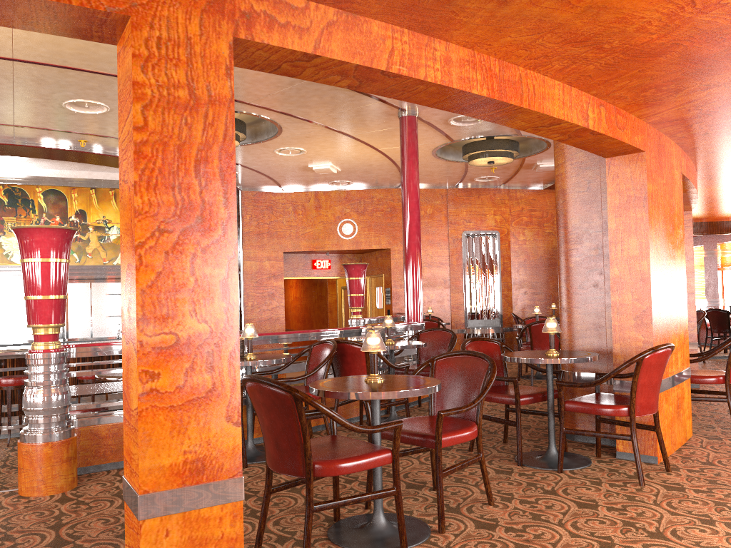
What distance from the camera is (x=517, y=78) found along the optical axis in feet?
10.2

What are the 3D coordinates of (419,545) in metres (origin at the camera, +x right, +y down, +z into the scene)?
(0.24, 1.19, 2.88)

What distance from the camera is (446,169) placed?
10.3m

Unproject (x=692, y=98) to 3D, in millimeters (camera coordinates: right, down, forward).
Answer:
(1914, -1079, 3710)

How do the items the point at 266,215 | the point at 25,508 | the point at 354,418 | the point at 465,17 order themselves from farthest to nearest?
the point at 266,215, the point at 354,418, the point at 25,508, the point at 465,17

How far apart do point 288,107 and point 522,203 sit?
6.56 meters

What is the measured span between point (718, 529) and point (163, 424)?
8.48 feet

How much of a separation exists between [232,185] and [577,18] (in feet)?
5.16

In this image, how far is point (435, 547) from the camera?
285cm

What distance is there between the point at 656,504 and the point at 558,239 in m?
2.24

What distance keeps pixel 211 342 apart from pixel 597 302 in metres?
3.44

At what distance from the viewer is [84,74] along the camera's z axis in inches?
223

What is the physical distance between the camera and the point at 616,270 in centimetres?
431

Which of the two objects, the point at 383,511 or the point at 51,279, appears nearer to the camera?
the point at 383,511

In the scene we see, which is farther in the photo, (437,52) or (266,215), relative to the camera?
(266,215)

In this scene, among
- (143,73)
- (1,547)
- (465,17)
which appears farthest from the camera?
(1,547)

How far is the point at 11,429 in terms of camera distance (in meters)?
7.51

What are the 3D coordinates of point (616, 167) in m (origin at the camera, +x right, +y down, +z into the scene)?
(1.71, -0.79, 4.31)

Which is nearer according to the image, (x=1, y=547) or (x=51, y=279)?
(x=1, y=547)

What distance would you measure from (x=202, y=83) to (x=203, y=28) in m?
0.19

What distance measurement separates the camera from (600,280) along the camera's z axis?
472 centimetres

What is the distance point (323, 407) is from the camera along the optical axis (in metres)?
2.55

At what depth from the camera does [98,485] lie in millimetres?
3979
